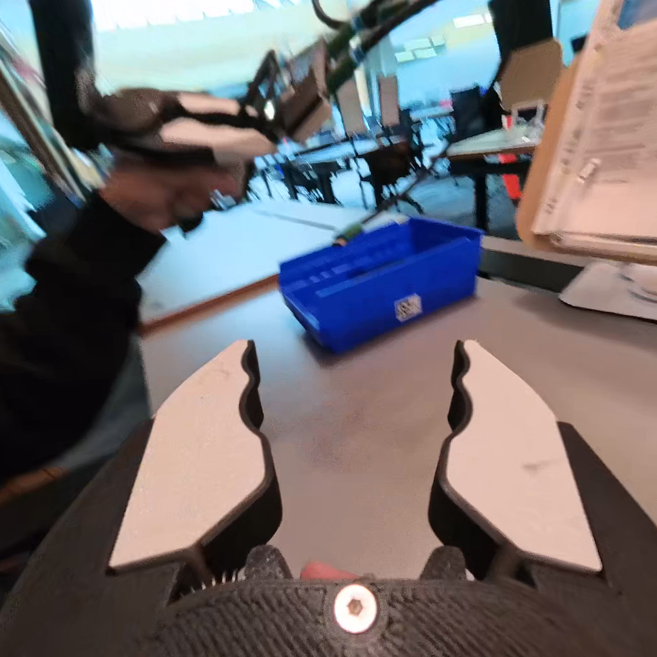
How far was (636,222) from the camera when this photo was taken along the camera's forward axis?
0.372 metres

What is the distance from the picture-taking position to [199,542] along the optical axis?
0.060 meters

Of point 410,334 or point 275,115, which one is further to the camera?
point 410,334

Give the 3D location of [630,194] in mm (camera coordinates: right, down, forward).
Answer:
(336, -146, 381)

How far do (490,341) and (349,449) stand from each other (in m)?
0.249

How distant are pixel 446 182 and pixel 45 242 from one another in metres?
5.384

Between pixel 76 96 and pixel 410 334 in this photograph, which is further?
pixel 410 334

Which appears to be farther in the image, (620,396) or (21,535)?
(21,535)

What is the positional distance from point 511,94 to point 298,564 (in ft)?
7.386

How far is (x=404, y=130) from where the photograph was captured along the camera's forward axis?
146.58 inches

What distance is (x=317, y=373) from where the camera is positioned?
500mm

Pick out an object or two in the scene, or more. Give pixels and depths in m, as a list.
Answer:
- blue bin [381, 279]: 0.494 m

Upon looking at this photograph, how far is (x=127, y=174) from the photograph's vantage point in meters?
0.340

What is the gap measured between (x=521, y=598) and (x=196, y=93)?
42.5 cm

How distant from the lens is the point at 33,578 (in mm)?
57

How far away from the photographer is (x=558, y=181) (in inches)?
17.62

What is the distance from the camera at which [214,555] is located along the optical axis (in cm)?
6.1

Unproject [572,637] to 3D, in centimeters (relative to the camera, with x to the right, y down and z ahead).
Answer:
(3.3, 4.1, 4.1)
